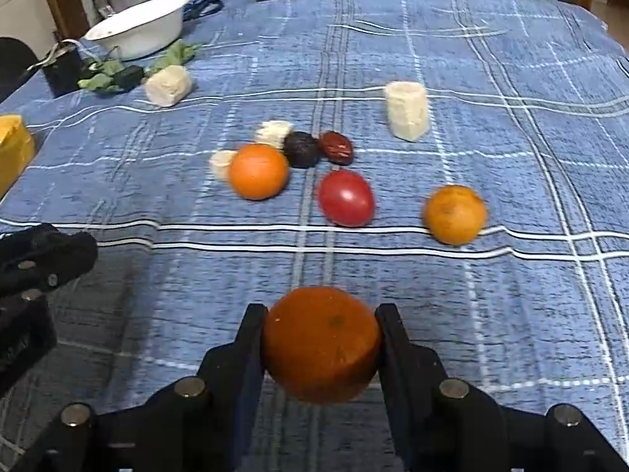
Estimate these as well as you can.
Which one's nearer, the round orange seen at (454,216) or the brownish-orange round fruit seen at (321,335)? The brownish-orange round fruit
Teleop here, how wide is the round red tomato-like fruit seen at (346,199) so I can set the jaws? About 0.027 meters
